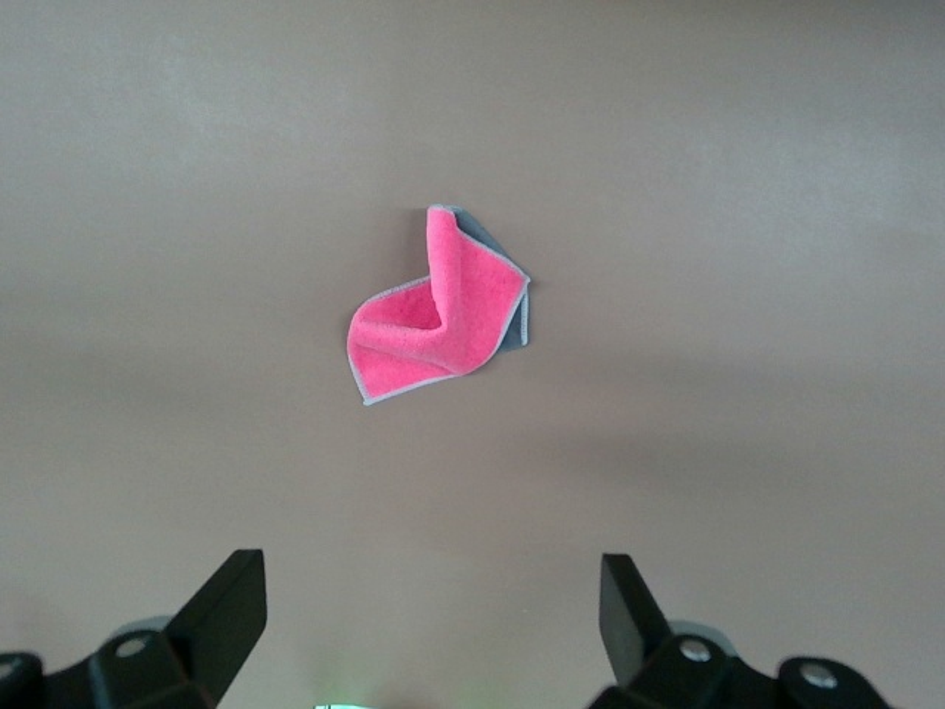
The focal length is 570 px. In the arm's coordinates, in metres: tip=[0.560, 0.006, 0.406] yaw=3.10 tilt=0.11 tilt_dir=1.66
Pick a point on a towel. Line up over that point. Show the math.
Towel: at (428, 331)
Spot straight below the gripper: (454, 332)
Gap right in the picture ≈ -0.024 m
Gap up in the picture ≈ 0.000 m
Picture right, in the arm's axes = (cos(yaw), sin(yaw)) = (cos(3.10), sin(3.10)) = (-0.999, 0.042)
Picture up, in the arm's axes = (-sin(yaw), cos(yaw)) = (-0.042, -0.999)
Move = gap right · picture right + gap up · picture up = -0.024 · (-0.999, 0.042) + 0.000 · (-0.042, -0.999) = (0.024, -0.001) m
Goal = tip + move = (0.560, 0.006) + (0.024, -0.001) = (0.584, 0.005) m
Distance to move = √(0.024² + (-0.001)²) = 0.024 m
Lined up to begin with (within 0.02 m)? 0.024 ≥ 0.02, so no
